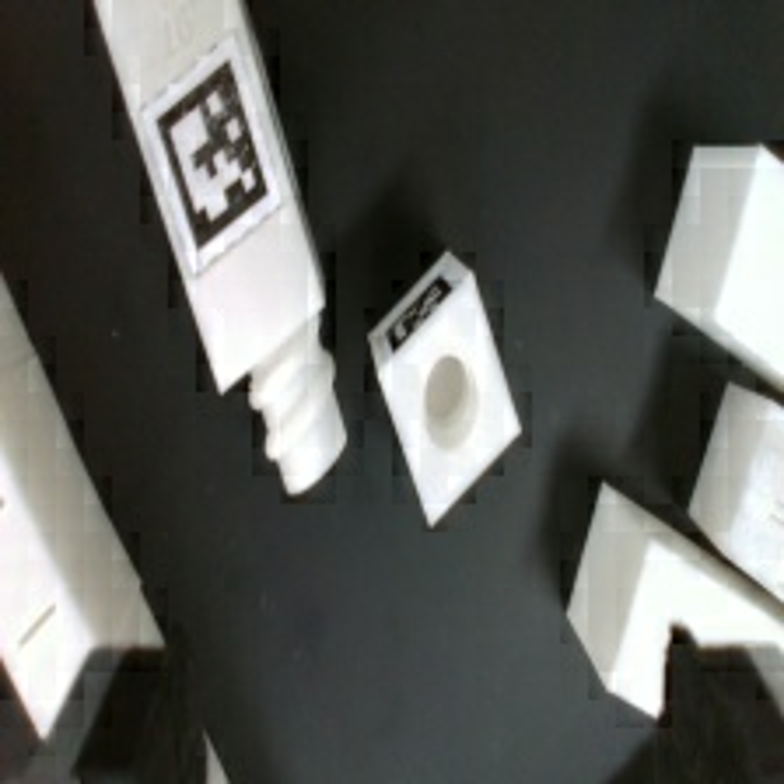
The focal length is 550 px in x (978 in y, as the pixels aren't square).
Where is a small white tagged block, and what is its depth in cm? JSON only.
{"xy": [439, 372], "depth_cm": 15.8}
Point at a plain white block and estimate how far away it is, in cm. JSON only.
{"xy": [638, 579], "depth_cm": 17.0}
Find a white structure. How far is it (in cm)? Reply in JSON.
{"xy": [722, 271], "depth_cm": 16.6}
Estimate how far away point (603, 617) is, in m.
0.180
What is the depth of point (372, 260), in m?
0.177
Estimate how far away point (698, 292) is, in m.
0.173
